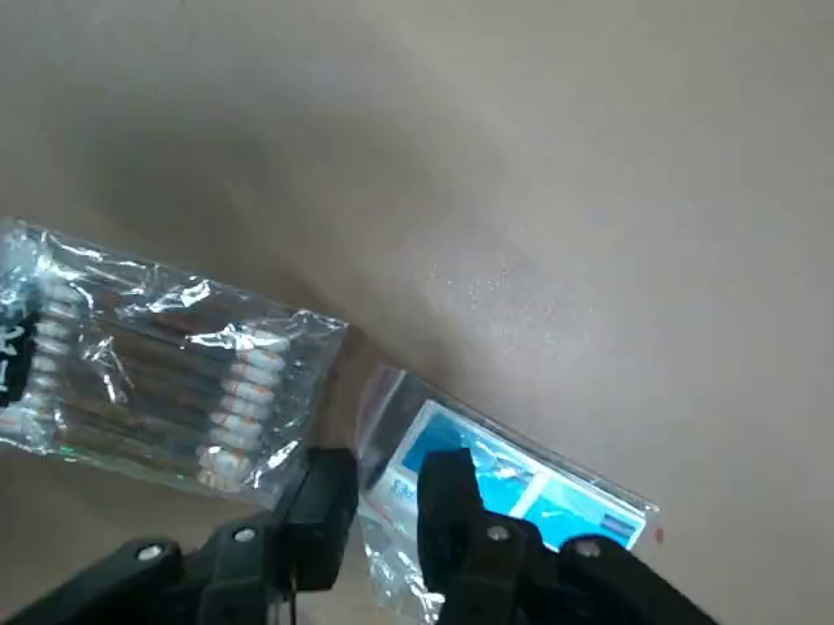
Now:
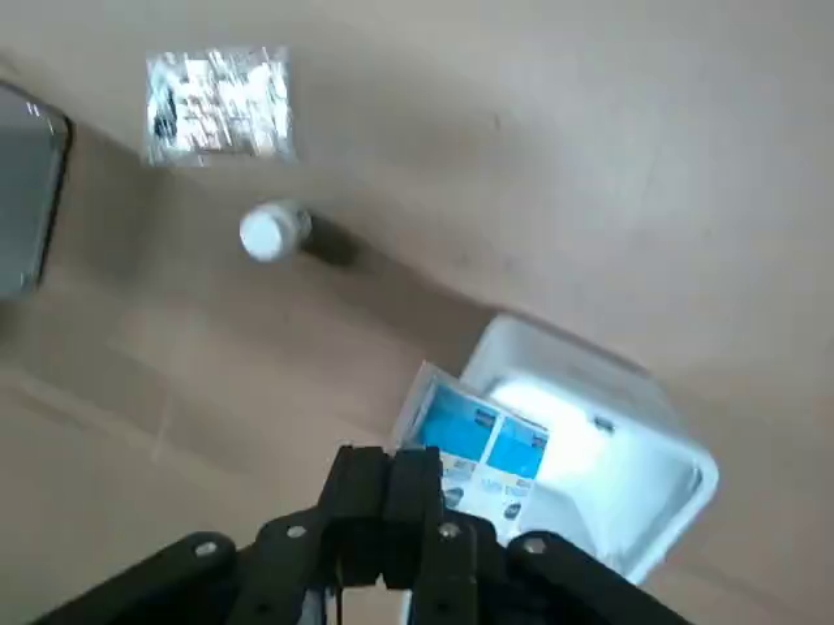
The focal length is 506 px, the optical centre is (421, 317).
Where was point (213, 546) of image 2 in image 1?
on the gripper
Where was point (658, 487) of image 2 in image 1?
out of view
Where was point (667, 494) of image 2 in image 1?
out of view
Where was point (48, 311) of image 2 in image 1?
out of view
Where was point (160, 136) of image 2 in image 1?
out of view
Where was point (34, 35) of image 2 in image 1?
out of view
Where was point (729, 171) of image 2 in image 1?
out of view
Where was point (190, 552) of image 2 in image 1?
on the gripper
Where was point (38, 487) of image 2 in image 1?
out of view
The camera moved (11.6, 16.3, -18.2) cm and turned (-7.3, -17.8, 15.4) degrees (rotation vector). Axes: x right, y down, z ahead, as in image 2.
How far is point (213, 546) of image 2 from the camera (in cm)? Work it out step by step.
Match in image 1: it moves with the camera, so can't triangulate
Estimated depth: about 9.8 cm
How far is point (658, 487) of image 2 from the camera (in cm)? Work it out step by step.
Match in image 1: out of view, so can't triangulate
Estimated depth: about 32.2 cm
